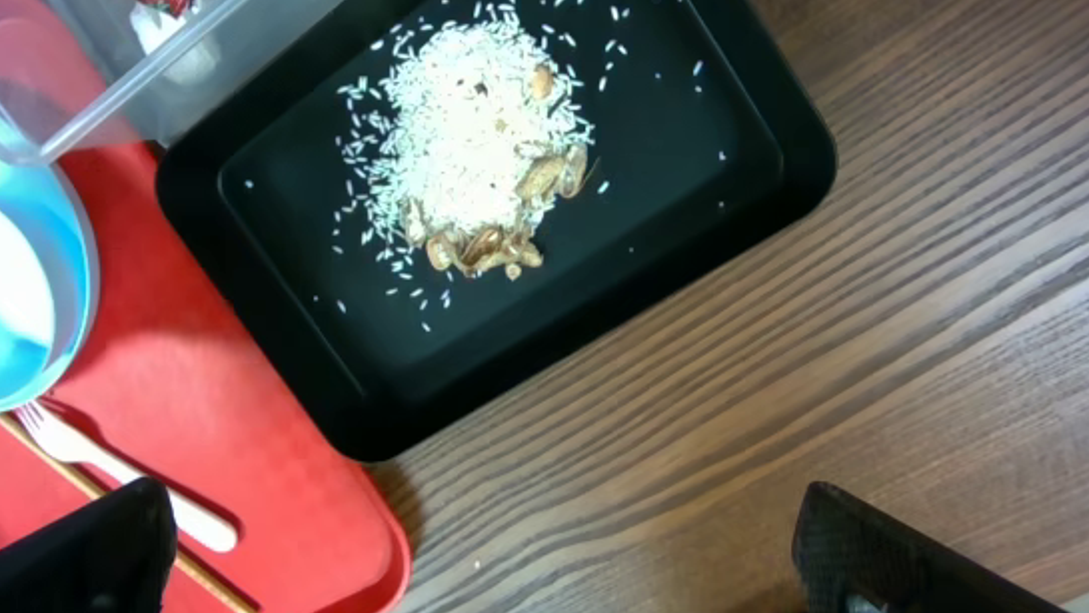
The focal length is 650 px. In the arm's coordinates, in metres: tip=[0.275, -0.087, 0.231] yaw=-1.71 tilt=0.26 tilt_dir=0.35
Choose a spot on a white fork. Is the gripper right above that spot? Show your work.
White fork: at (64, 444)
Spot straight below the gripper: (546, 252)
Offset right in the picture ≈ -0.287 m
Offset up in the picture ≈ -0.125 m
Picture right, in the arm's axes = (cos(yaw), sin(yaw)) = (cos(-1.71), sin(-1.71)) = (-0.139, -0.990)
Picture up, in the arm's axes = (-sin(yaw), cos(yaw)) = (0.990, -0.139)
Move = offset right × picture right + offset up × picture up = -0.287 × (-0.139, -0.990) + (-0.125) × (0.990, -0.139) = (-0.084, 0.302) m
Goal = tip + move = (0.275, -0.087) + (-0.084, 0.302) = (0.191, 0.215) m
Distance to move = √((-0.084)² + 0.302²) = 0.313 m
Lined up (within 0.02 m)? 0.313 ≥ 0.02, so no
